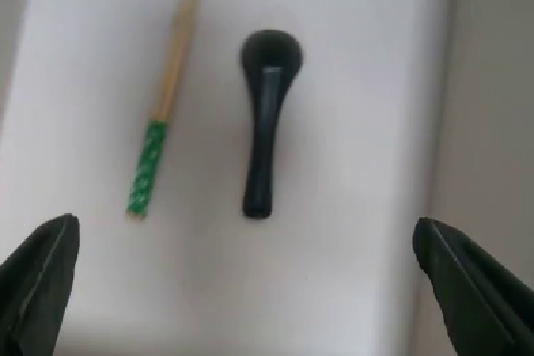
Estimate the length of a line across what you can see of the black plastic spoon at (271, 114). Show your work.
True span: about 14.1 cm
Opposite edges: (271, 30), (271, 212)
Apparent span = 212 - 30 = 182 px
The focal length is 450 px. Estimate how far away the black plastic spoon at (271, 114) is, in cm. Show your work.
Distance from the camera = focal length * true span / apparent span = 450 * 14.1 / 182 = 34.9 cm
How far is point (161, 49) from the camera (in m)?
0.345
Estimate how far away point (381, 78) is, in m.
0.346
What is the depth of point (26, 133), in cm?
33.7
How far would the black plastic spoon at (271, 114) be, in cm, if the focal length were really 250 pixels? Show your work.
Distance from the camera = focal length * true span / apparent span = 250 * 14.1 / 182 = 19.4 cm
